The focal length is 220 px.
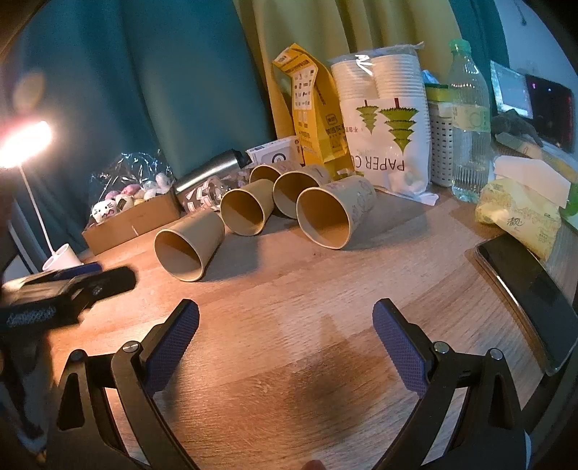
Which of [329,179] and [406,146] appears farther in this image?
[329,179]

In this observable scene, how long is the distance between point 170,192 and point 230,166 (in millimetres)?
135

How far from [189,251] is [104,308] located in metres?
0.17

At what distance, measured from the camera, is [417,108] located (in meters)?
0.22

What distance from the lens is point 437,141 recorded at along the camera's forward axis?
258mm

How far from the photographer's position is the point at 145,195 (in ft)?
1.35

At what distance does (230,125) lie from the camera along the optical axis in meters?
0.44

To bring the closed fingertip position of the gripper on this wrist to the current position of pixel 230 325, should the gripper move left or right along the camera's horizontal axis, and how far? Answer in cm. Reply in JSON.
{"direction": "left", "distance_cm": 5.2}

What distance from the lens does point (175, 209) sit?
421 mm

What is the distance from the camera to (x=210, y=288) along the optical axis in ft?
0.79

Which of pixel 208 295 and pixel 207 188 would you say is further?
pixel 207 188

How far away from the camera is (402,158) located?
0.867 feet

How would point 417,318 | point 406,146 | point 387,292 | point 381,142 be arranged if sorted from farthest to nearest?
point 381,142 > point 406,146 > point 387,292 > point 417,318

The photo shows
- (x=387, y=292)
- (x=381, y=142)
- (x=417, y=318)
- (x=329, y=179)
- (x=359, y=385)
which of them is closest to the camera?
(x=359, y=385)

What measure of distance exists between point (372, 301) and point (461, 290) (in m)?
0.09

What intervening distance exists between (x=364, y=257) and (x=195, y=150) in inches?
16.31

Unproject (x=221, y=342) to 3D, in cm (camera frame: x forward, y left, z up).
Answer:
(17.8, 5.7, -9.3)

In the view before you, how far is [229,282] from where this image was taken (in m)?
0.24

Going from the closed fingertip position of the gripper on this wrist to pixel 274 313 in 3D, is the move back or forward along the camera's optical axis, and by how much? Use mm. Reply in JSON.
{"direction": "forward", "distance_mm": 65}

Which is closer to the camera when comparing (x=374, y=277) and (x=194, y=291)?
(x=374, y=277)

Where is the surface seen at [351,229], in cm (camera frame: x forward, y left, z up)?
(21.4, -6.5, 0.8)

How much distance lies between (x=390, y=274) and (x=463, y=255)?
0.09 m

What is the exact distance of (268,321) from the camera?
7.45 inches

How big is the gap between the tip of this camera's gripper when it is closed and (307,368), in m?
0.06

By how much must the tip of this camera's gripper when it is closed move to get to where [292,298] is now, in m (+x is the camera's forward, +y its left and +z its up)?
(0.076, -0.005, -0.021)

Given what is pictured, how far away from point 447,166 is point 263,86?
0.41 metres

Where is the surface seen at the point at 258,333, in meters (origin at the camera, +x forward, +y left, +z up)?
(0.180, 0.024, -0.083)
